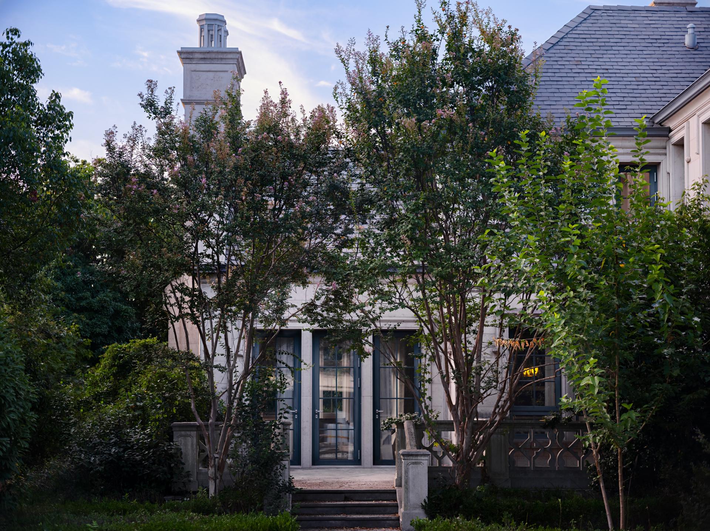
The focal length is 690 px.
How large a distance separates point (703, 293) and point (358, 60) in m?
5.91

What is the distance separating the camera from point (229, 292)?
32.9 feet

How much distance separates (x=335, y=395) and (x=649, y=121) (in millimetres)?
8369

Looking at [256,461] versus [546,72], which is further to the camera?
[546,72]

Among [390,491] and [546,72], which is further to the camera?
[546,72]

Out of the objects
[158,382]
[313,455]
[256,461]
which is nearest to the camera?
[256,461]

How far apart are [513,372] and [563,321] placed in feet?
13.3

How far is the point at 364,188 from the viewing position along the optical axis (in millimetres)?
10500

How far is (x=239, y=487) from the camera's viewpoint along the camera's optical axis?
9.97m

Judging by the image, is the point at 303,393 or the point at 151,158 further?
the point at 303,393

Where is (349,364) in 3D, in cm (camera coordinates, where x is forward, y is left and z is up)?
(1485, 12, -212)

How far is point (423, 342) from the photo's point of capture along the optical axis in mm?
11625

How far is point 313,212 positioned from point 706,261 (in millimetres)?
5327

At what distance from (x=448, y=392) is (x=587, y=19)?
987cm

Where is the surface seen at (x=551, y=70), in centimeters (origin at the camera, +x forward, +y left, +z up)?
(1448, -412, 409)

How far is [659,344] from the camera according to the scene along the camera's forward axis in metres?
7.61

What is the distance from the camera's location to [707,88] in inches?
450

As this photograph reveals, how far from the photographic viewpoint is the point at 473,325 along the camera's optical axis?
540 inches

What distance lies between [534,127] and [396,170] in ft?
6.93

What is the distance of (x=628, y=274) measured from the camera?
23.1 ft

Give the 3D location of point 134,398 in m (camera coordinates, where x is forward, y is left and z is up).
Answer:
(11.57, 3.70, -2.24)

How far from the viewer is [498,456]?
1089cm

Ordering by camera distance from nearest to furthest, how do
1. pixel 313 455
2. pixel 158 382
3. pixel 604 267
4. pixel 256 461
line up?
pixel 604 267 → pixel 256 461 → pixel 158 382 → pixel 313 455
